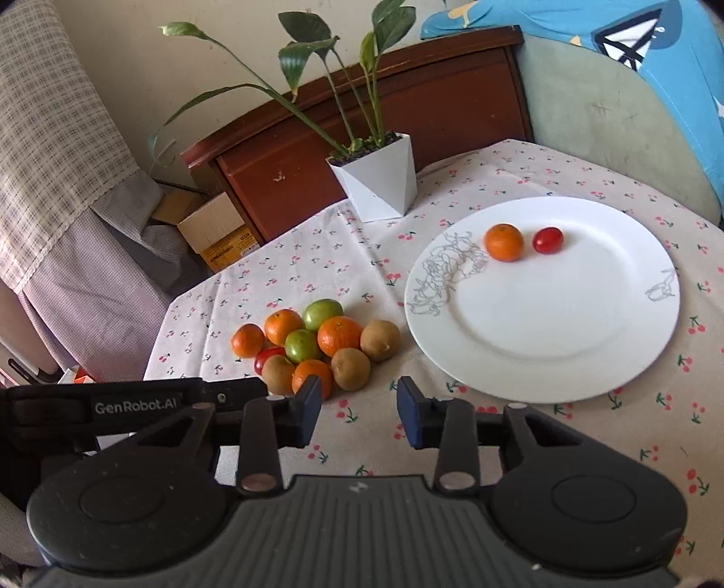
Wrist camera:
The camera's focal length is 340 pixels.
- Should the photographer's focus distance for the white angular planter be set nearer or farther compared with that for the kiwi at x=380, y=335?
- farther
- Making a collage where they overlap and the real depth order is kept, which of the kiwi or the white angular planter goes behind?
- the white angular planter
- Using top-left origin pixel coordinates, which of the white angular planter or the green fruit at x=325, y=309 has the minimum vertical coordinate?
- the white angular planter
